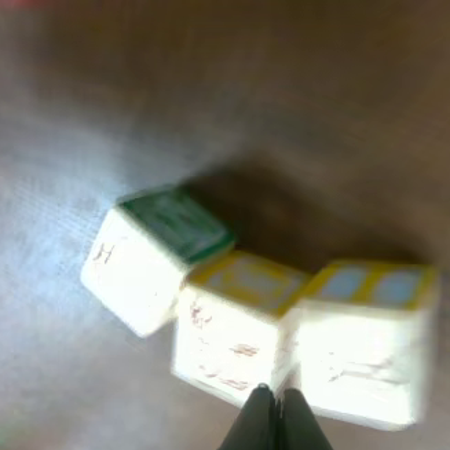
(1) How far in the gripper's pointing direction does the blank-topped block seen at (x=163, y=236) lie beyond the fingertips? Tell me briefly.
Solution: About 1.7 in along the axis.
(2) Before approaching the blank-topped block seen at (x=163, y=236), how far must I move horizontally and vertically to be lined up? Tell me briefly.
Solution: 1.2 in left and 0.9 in up.
